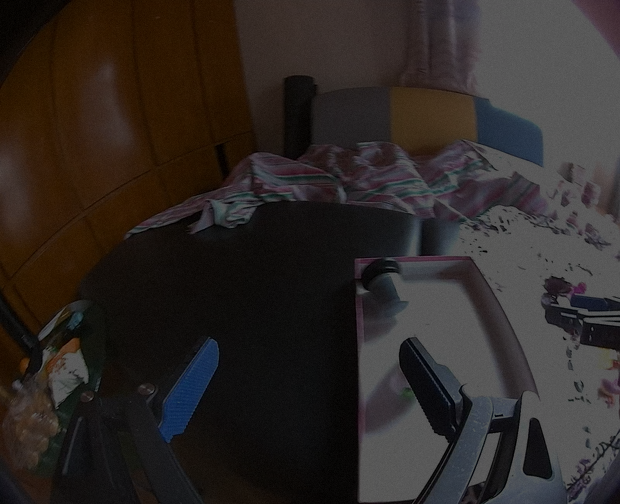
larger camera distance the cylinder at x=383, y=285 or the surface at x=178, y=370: The cylinder at x=383, y=285
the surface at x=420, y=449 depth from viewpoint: 14.9cm
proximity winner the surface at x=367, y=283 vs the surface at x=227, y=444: The surface at x=227, y=444
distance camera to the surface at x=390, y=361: 23.0cm
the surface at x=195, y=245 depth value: 50.3cm
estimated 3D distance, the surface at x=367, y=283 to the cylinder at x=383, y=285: 2.3cm
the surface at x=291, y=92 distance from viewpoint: 96.1cm
